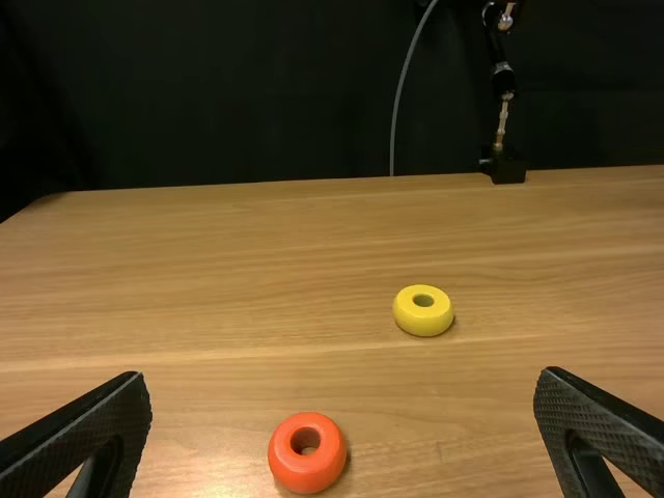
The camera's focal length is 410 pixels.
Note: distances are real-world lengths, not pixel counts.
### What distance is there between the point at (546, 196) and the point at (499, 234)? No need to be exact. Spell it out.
Fourteen centimetres.

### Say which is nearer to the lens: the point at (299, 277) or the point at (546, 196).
The point at (299, 277).

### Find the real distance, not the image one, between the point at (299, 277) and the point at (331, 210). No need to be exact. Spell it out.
Fifteen centimetres.

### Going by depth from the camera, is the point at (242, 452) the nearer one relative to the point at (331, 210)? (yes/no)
Yes.

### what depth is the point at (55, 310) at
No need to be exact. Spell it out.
Thirty-six centimetres.

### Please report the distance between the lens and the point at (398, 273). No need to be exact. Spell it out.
Thirty-nine centimetres.

